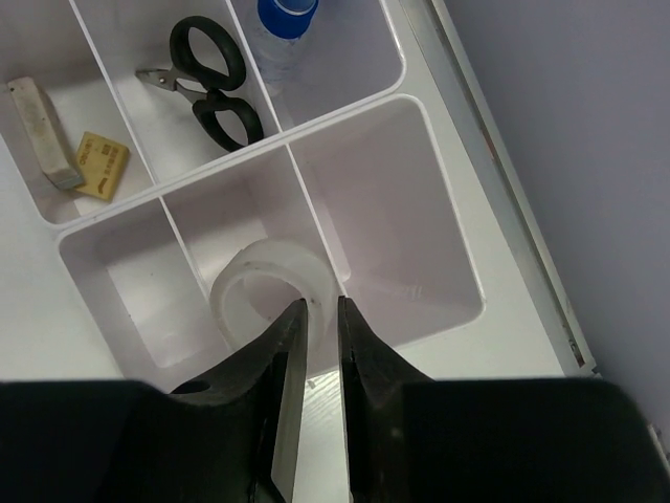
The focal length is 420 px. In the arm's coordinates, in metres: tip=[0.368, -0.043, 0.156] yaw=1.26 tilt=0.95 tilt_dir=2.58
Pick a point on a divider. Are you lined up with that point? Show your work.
Divider: at (308, 212)
Where the gripper would land, going straight down: (315, 306)
Offset right in the picture ≈ 0.000 m
Offset up in the picture ≈ 0.037 m
Picture right, in the arm's axes = (cos(yaw), sin(yaw)) = (cos(1.26), sin(1.26)) = (0.306, 0.952)
Picture up, in the arm's axes = (-sin(yaw), cos(yaw)) = (-0.952, 0.306)
Move = offset right × picture right + offset up × picture up = 0.000 × (0.306, 0.952) + 0.037 × (-0.952, 0.306) = (-0.035, 0.011) m
Target = tip + move = (0.368, -0.043) + (-0.035, 0.011) = (0.333, -0.032) m
Distance to move = √((-0.035)² + 0.011²) = 0.037 m
Lined up (within 0.02 m)? 0.037 ≥ 0.02, so no
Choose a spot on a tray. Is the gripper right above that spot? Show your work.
Tray: at (399, 211)
Where the gripper would land, going straight down: (315, 306)
Offset right in the picture ≈ 0.046 m
Offset up in the picture ≈ 0.040 m
Picture right, in the arm's axes = (cos(yaw), sin(yaw)) = (cos(1.26), sin(1.26)) = (0.306, 0.952)
Picture up, in the arm's axes = (-sin(yaw), cos(yaw)) = (-0.952, 0.306)
Move = offset right × picture right + offset up × picture up = 0.046 × (0.306, 0.952) + 0.040 × (-0.952, 0.306) = (-0.024, 0.056) m
Target = tip + move = (0.368, -0.043) + (-0.024, 0.056) = (0.344, 0.013) m
Distance to move = √((-0.024)² + 0.056²) = 0.061 m
Lined up (within 0.02 m)? 0.061 ≥ 0.02, so no
